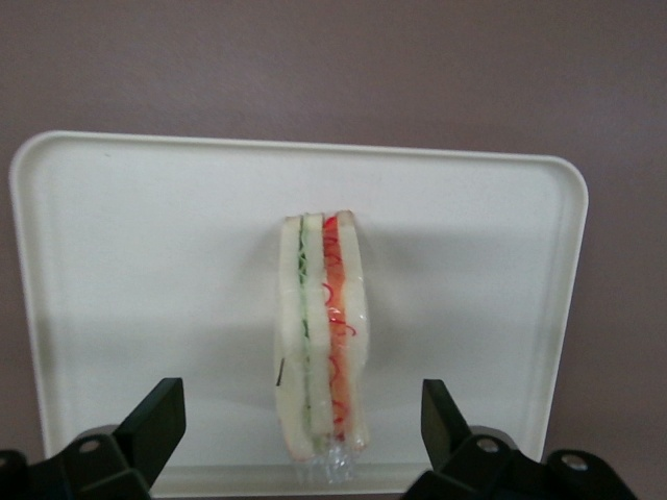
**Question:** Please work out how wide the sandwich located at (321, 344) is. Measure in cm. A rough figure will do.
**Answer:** 5 cm.

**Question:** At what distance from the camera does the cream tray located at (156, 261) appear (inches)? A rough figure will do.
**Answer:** 11 in.

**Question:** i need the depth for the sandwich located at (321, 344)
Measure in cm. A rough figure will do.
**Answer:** 22 cm.

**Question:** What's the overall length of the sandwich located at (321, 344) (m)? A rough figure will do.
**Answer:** 0.15 m.

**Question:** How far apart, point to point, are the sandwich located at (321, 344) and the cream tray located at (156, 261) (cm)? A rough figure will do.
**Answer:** 14 cm.

